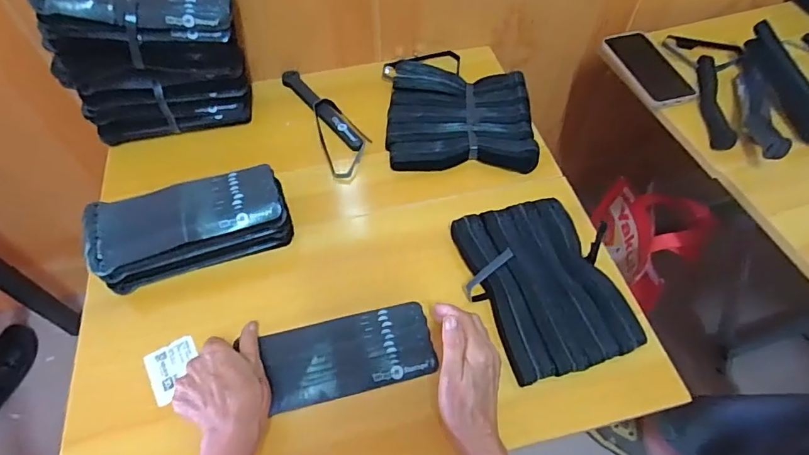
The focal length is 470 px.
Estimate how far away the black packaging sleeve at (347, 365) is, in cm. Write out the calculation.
Edge pixels: (266, 375), (430, 337)
True span ≈ 17.6 cm
Span in the image = √((430 - 266)² + (375 - 337)²) = 168 px
Depth = focal length × true span / span in the image = 470 × 17.6 / 168 = 49.2 cm
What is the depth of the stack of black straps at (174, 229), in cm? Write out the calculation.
Edge pixels: (83, 254), (287, 208)
True span ≈ 23.9 cm
Span in the image = √((287 - 83)² + (254 - 208)²) = 209 px
Depth = focal length × true span / span in the image = 470 × 23.9 / 209 = 53.7 cm
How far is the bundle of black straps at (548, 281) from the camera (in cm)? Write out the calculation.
Edge pixels: (494, 211), (587, 369)
True span ≈ 20.4 cm
Span in the image = √((587 - 494)² + (369 - 211)²) = 183 px
Depth = focal length × true span / span in the image = 470 × 20.4 / 183 = 52.4 cm
